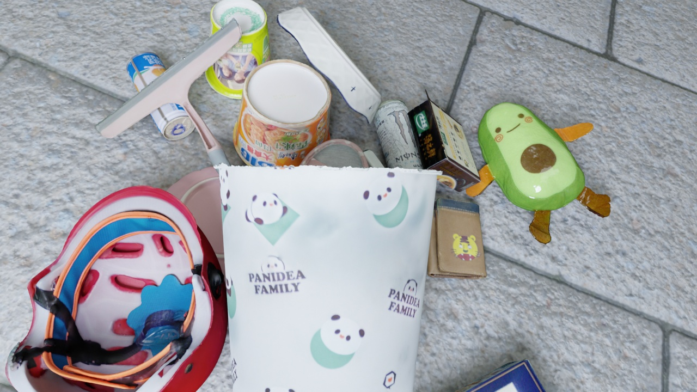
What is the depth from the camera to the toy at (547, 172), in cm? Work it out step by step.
Opposite edges: (467, 194), (607, 195)
True size parallel to the image plane ≈ 21.9 cm
Size in the image = √((607 - 467)² + (195 - 194)²) = 140 px
Focal length ≈ 500 px
Depth = focal length · true size / size in the image = 500 · 21.9 / 140 = 78.2 cm
